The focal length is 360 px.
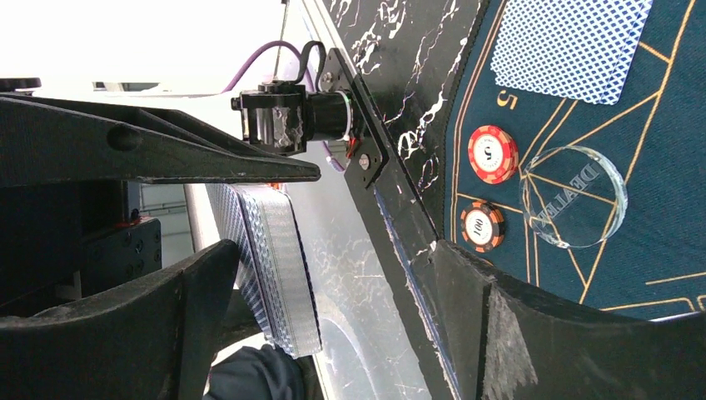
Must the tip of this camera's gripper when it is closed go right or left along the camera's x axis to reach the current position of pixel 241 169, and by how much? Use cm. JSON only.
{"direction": "left", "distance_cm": 3.5}

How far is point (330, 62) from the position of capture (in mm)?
508

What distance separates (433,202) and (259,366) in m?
0.910

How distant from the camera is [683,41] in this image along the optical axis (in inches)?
6.52

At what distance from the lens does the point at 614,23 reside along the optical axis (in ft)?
0.616

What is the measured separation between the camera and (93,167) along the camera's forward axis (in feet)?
0.350

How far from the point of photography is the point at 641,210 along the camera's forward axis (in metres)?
0.190

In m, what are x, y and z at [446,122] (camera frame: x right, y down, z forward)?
(0.080, -0.070, 0.311)

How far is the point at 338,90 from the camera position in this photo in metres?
0.470

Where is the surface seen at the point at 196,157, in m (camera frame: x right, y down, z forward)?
(-0.056, -0.016, 0.128)

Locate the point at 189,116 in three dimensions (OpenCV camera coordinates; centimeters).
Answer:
(-7.6, -4.1, 16.7)

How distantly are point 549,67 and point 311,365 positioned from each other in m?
0.976

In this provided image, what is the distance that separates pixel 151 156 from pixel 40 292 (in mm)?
67

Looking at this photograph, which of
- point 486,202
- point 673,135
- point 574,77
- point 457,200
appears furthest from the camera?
point 457,200

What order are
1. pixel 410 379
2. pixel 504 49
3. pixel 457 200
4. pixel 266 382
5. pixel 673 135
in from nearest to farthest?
pixel 673 135 < pixel 504 49 < pixel 457 200 < pixel 410 379 < pixel 266 382

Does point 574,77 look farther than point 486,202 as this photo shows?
No

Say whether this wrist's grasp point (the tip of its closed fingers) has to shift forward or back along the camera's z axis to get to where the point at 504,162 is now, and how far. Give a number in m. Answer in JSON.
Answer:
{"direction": "forward", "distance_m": 0.104}

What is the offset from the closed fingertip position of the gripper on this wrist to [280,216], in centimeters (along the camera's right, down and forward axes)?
(-1.5, -1.4, -3.3)

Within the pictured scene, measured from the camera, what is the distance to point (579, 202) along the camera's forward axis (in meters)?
0.216

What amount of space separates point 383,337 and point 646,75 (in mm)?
413

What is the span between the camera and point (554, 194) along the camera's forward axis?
22.9cm

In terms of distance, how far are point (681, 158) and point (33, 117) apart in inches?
9.95

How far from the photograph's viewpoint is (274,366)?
1041mm

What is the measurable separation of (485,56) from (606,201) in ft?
0.443

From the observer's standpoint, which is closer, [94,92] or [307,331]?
[307,331]

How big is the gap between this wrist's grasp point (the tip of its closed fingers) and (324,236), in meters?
0.502

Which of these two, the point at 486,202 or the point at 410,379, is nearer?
the point at 486,202
